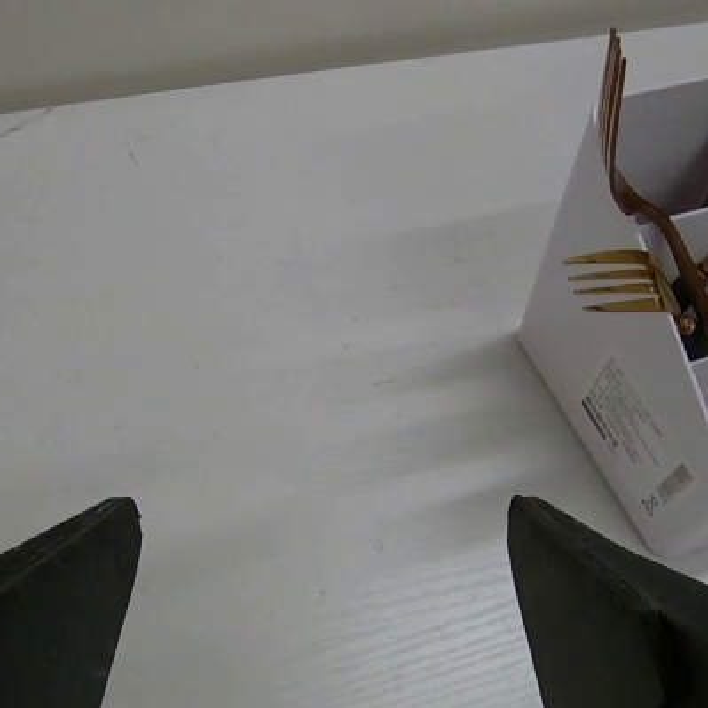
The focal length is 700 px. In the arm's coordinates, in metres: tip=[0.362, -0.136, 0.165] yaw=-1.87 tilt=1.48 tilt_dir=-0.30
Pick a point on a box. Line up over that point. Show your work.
Box: pixel (625, 409)
Going straight down, the gripper lands at: (318, 692)
Offset right in the picture ≈ 0.130 m
Offset up in the picture ≈ 0.105 m
Picture right, in the arm's axes = (cos(yaw), sin(yaw)) = (cos(-1.87), sin(-1.87)) = (-0.295, -0.956)
Picture up, in the arm's axes = (-sin(yaw), cos(yaw)) = (0.956, -0.295)
Move = offset right · picture right + offset up · picture up = 0.130 · (-0.295, -0.956) + 0.105 · (0.956, -0.295) = (0.062, -0.155) m
Goal = tip + move = (0.362, -0.136) + (0.062, -0.155) = (0.424, -0.291) m
Distance to move = √(0.062² + (-0.155)²) = 0.167 m
Lined up already (within 0.02 m)? 0.167 ≥ 0.02, so no
